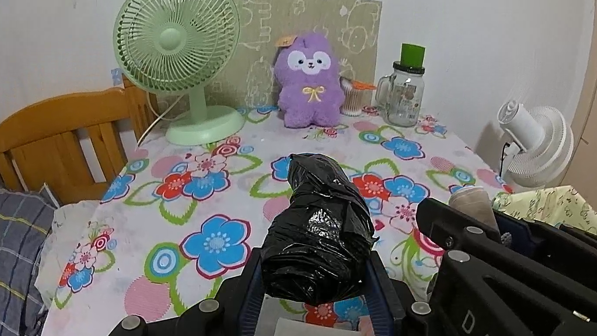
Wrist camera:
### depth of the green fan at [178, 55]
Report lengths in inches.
Around 13.4 inches.

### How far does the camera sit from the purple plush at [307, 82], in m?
I'd say 0.512 meters.

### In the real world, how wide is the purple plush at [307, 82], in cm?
Close to 12.8 centimeters.

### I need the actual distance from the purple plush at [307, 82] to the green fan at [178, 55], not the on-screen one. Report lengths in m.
It comes to 0.260 meters.

